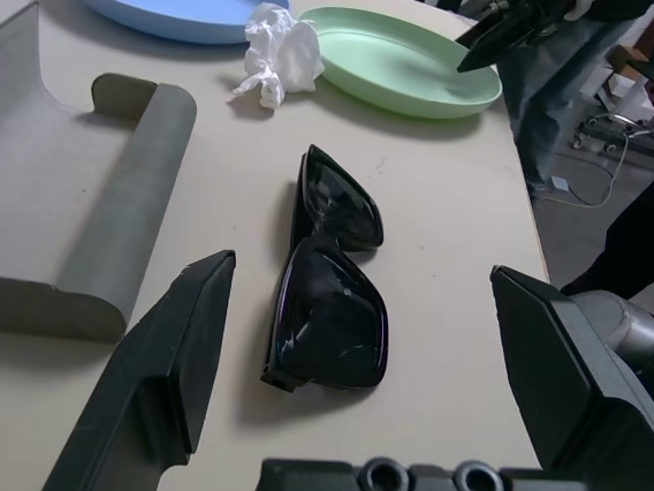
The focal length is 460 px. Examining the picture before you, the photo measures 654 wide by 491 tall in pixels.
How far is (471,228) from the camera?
0.936ft

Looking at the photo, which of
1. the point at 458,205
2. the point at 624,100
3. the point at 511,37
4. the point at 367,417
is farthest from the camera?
the point at 624,100

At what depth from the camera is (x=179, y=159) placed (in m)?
0.231

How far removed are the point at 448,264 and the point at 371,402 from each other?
0.104 meters

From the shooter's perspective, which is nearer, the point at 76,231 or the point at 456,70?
the point at 76,231

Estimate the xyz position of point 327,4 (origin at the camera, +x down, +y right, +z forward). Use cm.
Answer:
(-28.9, 0.1, 54.2)

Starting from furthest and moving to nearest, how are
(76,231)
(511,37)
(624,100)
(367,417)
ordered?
(624,100)
(511,37)
(76,231)
(367,417)

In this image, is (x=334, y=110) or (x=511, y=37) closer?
(x=334, y=110)

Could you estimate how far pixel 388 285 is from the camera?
0.227 metres

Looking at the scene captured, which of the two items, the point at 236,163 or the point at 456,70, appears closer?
the point at 236,163

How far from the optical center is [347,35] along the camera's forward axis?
18.71 inches

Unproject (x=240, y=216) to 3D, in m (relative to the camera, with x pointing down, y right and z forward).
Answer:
(-0.015, -0.045, 0.234)

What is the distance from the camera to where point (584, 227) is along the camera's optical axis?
203.5cm

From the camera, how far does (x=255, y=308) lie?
0.194m

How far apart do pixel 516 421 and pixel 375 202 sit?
0.142m

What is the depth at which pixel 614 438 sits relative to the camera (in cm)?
7.8

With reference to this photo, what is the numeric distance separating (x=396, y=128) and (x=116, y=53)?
213mm

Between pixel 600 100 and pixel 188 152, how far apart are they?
3478mm

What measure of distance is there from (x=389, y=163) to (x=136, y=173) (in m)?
0.177

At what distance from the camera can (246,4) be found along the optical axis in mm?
451

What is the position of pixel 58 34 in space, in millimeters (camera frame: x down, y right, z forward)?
(-151, -192, 319)

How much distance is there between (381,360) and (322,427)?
0.123 ft

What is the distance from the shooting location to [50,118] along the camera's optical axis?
0.243m
